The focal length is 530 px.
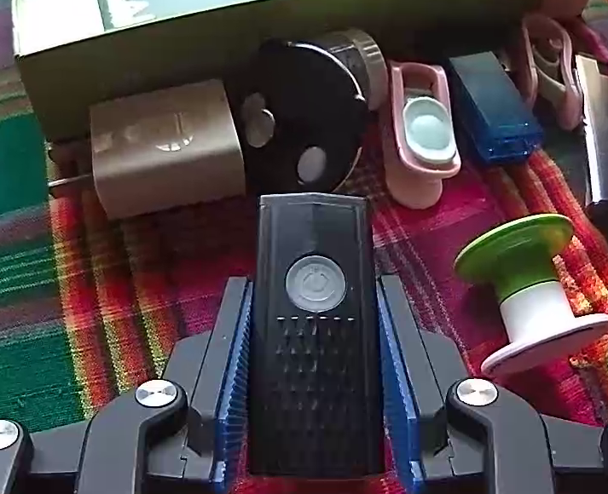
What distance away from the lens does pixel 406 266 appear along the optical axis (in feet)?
0.474

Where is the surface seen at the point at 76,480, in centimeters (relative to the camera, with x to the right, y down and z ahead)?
(-3.1, 3.4, 6.3)

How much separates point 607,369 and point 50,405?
0.493 ft

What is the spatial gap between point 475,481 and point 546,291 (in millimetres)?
61

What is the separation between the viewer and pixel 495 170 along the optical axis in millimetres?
162

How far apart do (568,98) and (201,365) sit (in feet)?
0.501

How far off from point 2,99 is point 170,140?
3.16 inches

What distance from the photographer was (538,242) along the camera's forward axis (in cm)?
12.1

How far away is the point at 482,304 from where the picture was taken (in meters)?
0.140

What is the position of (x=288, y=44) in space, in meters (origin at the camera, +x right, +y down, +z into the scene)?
(-0.005, -0.058, 0.143)

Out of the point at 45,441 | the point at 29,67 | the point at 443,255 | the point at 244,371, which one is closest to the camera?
the point at 45,441

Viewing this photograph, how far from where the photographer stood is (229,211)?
0.147 metres

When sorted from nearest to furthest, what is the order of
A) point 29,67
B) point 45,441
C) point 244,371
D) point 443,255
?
point 45,441, point 244,371, point 29,67, point 443,255

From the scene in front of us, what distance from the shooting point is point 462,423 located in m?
0.077

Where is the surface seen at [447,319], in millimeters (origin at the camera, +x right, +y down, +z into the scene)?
(38, 20, 137)

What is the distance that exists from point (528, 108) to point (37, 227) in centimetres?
15.9

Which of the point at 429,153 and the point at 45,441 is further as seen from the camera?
the point at 429,153

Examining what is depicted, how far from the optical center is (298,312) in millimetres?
110

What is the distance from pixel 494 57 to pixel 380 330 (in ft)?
0.384

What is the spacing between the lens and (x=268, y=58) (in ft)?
0.481

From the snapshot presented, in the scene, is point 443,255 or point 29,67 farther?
point 443,255

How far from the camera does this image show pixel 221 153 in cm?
13.3

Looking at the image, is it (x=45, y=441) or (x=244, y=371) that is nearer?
(x=45, y=441)
